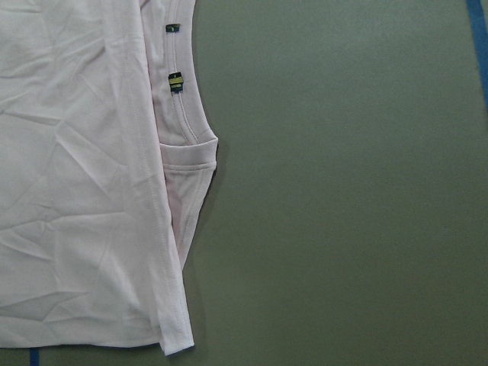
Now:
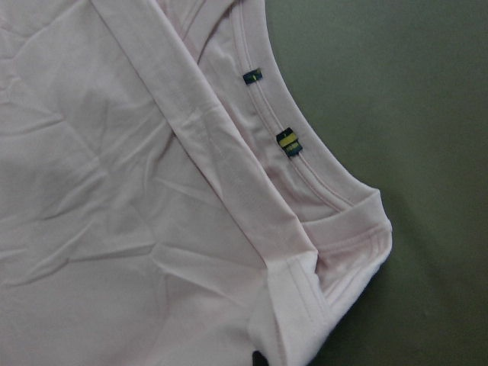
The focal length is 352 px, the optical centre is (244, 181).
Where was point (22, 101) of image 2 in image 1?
out of view
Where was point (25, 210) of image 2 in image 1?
out of view
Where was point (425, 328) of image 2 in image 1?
out of view
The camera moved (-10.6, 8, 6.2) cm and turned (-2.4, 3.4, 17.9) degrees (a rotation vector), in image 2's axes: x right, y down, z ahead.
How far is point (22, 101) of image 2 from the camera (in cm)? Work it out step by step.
In image 1: out of view, so can't triangulate
Depth by eye ~ 26.9 cm
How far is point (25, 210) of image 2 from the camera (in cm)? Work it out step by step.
In image 1: out of view, so can't triangulate
Depth by eye ~ 26.9 cm
